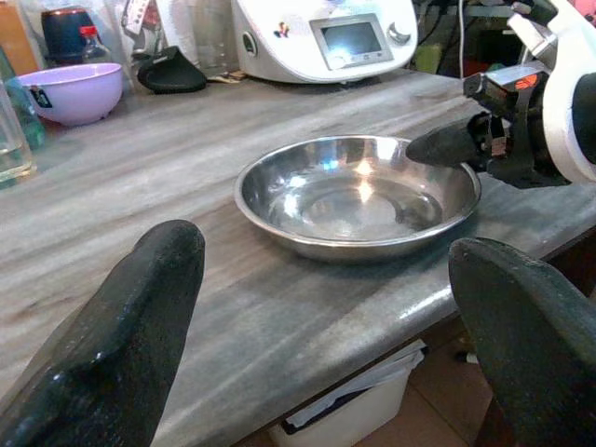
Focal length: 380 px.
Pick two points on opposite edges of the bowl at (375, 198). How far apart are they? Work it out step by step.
Real span ≈ 13.9 cm
Opposite edges: (234, 198), (480, 198)
Span in the image = 480 - 234 = 246 px
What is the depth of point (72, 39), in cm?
54.7
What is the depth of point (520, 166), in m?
0.201
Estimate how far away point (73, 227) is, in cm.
27.4
